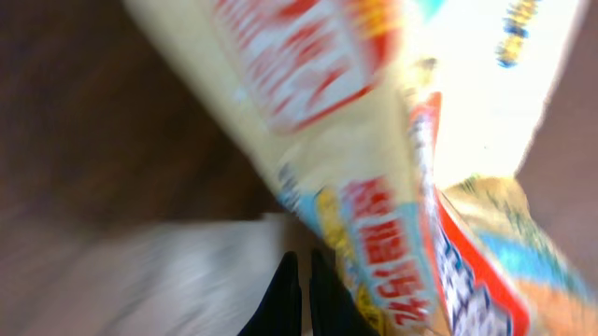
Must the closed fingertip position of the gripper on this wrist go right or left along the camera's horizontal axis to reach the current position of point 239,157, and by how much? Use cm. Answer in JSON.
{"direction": "left", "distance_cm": 1.9}

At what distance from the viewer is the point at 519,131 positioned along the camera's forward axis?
0.134 m

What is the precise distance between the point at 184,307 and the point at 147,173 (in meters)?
0.052

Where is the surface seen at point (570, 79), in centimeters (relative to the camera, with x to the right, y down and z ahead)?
(12.7, -4.0, 13.9)

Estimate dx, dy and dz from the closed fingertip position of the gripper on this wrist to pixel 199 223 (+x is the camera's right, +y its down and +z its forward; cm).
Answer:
(-3.3, -1.6, 0.8)

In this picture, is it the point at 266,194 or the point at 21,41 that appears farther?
the point at 266,194

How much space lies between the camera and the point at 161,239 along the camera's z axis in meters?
0.100

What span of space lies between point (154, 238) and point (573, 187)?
0.207 meters

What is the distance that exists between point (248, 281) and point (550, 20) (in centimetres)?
16.2

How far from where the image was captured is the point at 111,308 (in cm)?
10.1

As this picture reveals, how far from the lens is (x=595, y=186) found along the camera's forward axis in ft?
0.555

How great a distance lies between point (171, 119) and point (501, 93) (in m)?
0.127

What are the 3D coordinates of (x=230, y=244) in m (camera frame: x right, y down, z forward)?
(-0.024, 0.028, 0.108)

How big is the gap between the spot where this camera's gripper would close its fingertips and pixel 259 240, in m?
0.023

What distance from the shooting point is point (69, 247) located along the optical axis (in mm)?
92

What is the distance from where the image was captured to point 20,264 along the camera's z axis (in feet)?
0.292

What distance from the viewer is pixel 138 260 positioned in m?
0.100

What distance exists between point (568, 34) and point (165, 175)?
0.173 m

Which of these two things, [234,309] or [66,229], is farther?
[234,309]

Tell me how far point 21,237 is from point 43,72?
4.8 cm

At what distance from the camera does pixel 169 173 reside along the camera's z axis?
95 millimetres

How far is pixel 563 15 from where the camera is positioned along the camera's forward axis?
0.414ft

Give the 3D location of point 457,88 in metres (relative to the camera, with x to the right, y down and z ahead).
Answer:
(0.061, -0.030, 0.113)

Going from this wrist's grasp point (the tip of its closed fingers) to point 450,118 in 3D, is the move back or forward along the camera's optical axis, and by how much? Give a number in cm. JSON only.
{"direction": "forward", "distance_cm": 2.0}

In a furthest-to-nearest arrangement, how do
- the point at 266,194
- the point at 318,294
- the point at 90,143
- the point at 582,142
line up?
1. the point at 582,142
2. the point at 266,194
3. the point at 90,143
4. the point at 318,294

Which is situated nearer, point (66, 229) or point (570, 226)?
point (66, 229)

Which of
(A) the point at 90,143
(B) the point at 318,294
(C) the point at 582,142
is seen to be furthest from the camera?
(C) the point at 582,142
